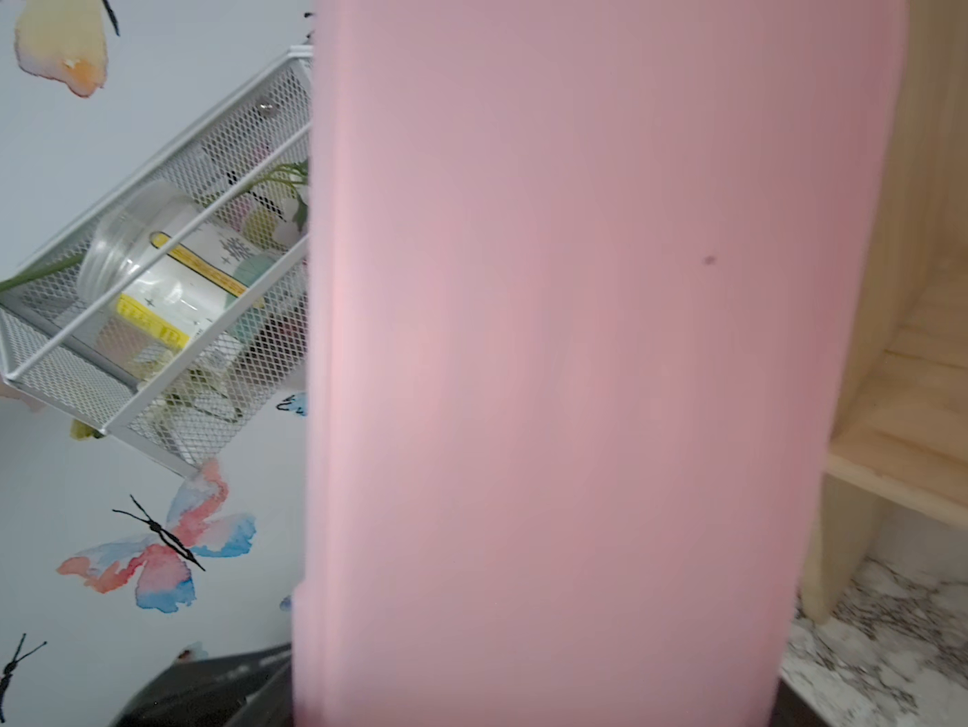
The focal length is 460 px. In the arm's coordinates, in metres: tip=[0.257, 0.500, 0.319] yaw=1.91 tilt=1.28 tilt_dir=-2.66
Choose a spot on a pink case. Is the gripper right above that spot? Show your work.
Pink case: at (596, 180)
Where the gripper would land: (513, 676)
Gap right in the image ≈ 0.044 m
Gap up in the image ≈ 0.026 m
Image right, in the arm's axes = (cos(yaw), sin(yaw)) = (cos(1.91), sin(1.91)) = (-0.333, 0.943)
Image up, in the arm's axes = (-sin(yaw), cos(yaw)) = (-0.943, -0.333)
Move = gap right × image right + gap up × image up = 0.044 × (-0.333, 0.943) + 0.026 × (-0.943, -0.333) = (-0.039, 0.033) m
Goal = tip + move = (0.257, 0.500) + (-0.039, 0.033) = (0.218, 0.533) m
Distance to move = √((-0.039)² + 0.033²) = 0.051 m
Lined up (within 0.02 m)? 0.051 ≥ 0.02, so no
